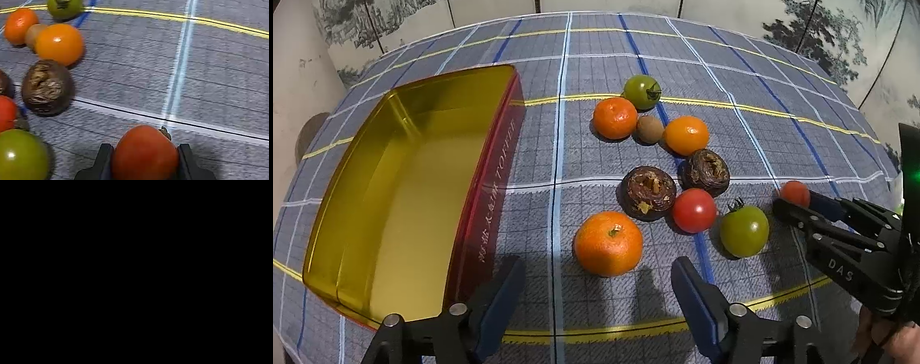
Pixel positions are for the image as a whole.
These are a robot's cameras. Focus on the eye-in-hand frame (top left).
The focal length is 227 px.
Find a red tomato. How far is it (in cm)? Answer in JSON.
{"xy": [145, 159], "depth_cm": 9.9}
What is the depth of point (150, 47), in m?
0.183
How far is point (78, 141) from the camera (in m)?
0.136
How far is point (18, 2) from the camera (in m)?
0.258
